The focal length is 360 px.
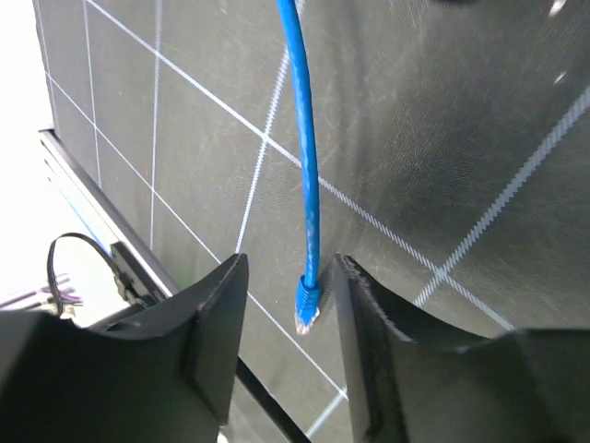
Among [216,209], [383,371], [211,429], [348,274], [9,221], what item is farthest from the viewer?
[9,221]

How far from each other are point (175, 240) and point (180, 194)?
5.0 cm

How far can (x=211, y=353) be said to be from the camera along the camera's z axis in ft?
0.301

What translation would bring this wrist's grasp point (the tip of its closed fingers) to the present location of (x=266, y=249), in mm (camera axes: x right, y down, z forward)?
(-14, -1, 63)

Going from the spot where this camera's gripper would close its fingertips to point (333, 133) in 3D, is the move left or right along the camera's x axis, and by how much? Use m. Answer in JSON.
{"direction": "right", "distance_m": 0.018}

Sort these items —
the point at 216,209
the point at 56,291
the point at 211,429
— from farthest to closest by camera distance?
the point at 56,291
the point at 216,209
the point at 211,429

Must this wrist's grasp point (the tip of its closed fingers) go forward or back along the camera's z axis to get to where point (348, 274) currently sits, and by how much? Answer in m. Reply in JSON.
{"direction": "back", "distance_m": 0.027}

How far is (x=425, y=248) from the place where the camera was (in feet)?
0.459

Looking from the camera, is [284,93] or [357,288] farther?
[284,93]

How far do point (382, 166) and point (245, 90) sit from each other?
8.3cm

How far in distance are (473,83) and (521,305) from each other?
0.247 feet

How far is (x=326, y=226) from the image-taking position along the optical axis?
0.173 m

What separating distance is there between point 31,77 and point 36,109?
43 mm

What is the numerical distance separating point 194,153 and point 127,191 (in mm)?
135

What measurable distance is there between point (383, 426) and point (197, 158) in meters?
0.193

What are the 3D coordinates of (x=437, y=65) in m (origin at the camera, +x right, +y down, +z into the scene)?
(0.045, -0.050, 0.115)

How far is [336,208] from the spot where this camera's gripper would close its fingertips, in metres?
0.035

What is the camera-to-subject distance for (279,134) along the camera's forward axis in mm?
174

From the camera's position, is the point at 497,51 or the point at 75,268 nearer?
the point at 497,51

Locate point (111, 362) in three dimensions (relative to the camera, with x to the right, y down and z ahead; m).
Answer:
(-0.025, 0.019, 0.047)

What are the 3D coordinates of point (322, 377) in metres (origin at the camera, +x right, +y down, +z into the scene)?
(0.016, 0.094, 0.217)

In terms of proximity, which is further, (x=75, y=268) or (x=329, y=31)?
(x=75, y=268)

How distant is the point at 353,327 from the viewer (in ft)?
0.358

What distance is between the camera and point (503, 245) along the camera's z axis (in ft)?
0.393

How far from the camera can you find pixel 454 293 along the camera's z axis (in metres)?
0.138

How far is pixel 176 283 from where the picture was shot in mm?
323

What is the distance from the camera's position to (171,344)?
6.3 cm
